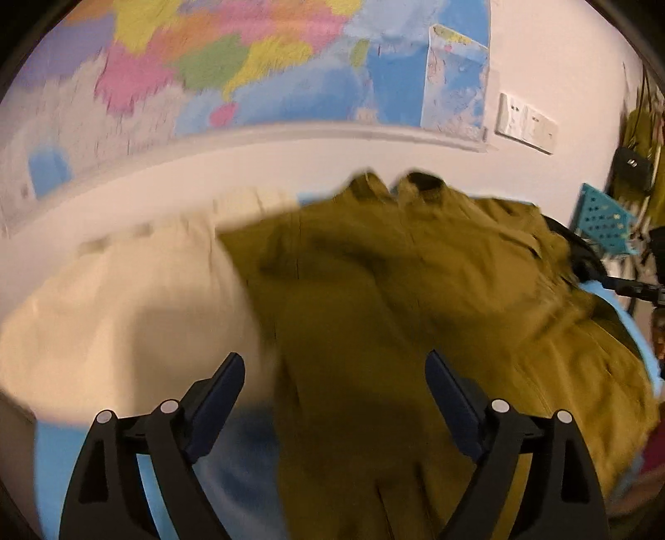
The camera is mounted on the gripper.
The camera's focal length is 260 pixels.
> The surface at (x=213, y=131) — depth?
about 23.8 cm
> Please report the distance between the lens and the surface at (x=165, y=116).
about 19.9 cm
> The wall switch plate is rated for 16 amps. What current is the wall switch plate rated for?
16 amps.
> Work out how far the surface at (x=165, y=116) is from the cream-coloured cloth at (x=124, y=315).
about 22.7 cm
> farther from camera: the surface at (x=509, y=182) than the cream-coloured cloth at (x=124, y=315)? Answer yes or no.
yes
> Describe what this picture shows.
Black gripper fingers reach towards a crumpled garment lying on a blue surface, next to a white wall.
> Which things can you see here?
A brown-green garment, a cream cloth or pillow, a blue sheet, a wall map, a white switch plate, a teal plastic object with holes and black gripper fingers.
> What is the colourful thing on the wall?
A map.
